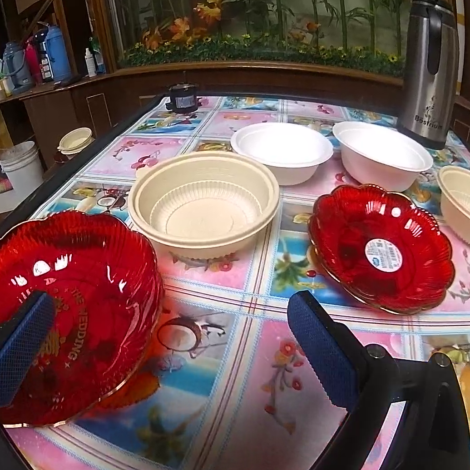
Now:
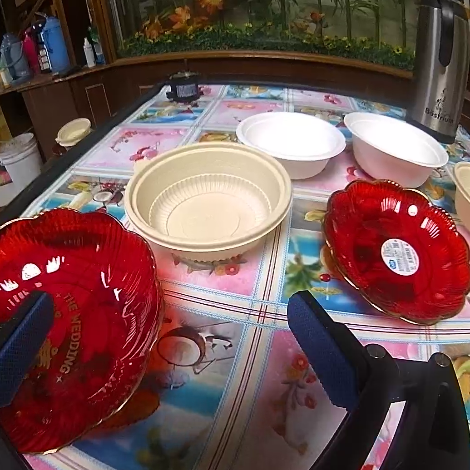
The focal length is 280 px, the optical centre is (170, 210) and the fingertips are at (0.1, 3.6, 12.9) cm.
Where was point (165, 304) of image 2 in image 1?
[165, 296]
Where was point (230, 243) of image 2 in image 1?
[222, 241]
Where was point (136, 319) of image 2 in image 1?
[139, 309]
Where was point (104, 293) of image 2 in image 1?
[109, 287]
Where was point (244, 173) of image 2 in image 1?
[237, 179]
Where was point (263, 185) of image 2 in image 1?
[254, 191]
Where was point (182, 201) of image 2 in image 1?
[180, 206]
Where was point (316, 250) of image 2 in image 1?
[303, 249]
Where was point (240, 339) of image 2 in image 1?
[233, 328]
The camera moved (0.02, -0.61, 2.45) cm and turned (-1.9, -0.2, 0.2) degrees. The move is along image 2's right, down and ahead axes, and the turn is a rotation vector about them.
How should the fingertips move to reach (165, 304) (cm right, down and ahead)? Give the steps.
Same point in image 1: (165, 296)
Lens distortion: small
With the camera's turn undone = (165, 296) rotated by (1.9, 0.2, -0.2) degrees = (166, 286)
Parallax in y = 286 - 304 = -18 px
Pixels from centre = 286 - 210 = 76 px
Depth = (focal length · move down - pixels from centre · move ahead) / parallax = (280 · (-0.61) - 76 · 2.45) / (-18) = (-170.8 - 186.2) / (-18) = -357 / (-18) = 19.8 cm
Right of the camera ≈ -0.4 cm
Down from the camera ≈ 6.9 cm
From the fingertips = (right, down, depth) - fingertips = (-0.4, 6.9, 19.8) - (0.1, 3.6, 12.9) = (-0.5, 3.3, 6.9) cm
Between the fingers? no
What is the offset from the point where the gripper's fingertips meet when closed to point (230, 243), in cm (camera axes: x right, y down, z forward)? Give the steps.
Same point in image 1: (222, 241)
Lens distortion: small
With the camera's turn undone = (222, 241) rotated by (1.9, 0.2, -0.2) degrees = (223, 231)
Parallax in y = 231 - 243 = -12 px
Pixels from centre = 231 - 210 = 21 px
Depth = (focal length · move down - pixels from centre · move ahead) / parallax = (280 · (-0.61) - 21 · 2.45) / (-12) = (-170.8 - 51.45) / (-12) = -222.25 / (-12) = 18.5 cm
Right of the camera = (x - centre x) · depth / focal length = (230 - 170) · 18.5 / 280 = 4.0 cm
Down from the camera = (y - centre y) · depth / focal length = (243 - 210) · 18.5 / 280 = 2.2 cm
From the fingertips = (right, down, depth) - fingertips = (4.0, 2.2, 18.5) - (0.1, 3.6, 12.9) = (3.9, -1.4, 5.6) cm
Between the fingers? no
